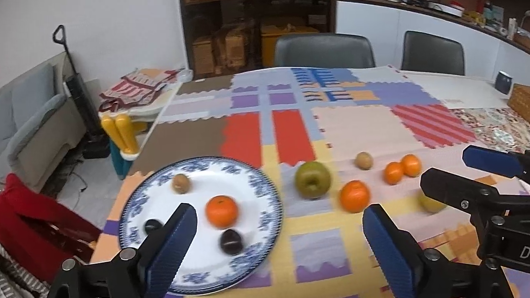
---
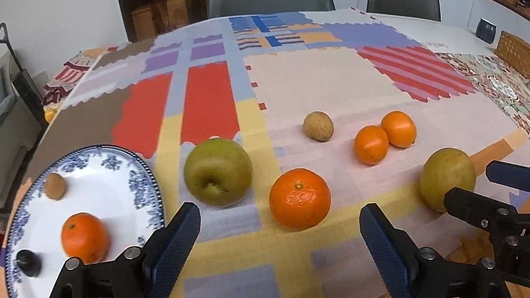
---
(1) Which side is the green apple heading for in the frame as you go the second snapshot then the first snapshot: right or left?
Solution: right
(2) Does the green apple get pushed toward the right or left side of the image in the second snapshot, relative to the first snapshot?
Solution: left
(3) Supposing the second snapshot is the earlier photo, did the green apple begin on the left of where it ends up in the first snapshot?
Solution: yes
